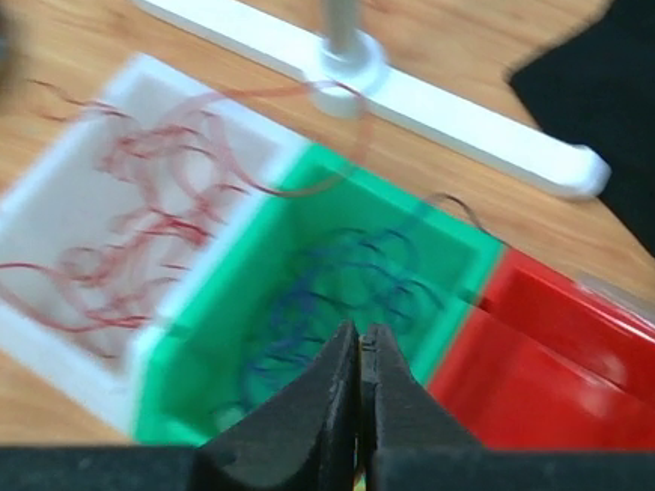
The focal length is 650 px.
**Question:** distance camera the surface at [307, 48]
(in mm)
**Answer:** The surface at [307, 48] sits about 452 mm away.

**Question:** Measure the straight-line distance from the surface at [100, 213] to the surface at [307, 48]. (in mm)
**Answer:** 176 mm or so.

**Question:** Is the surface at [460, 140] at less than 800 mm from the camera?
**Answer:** Yes

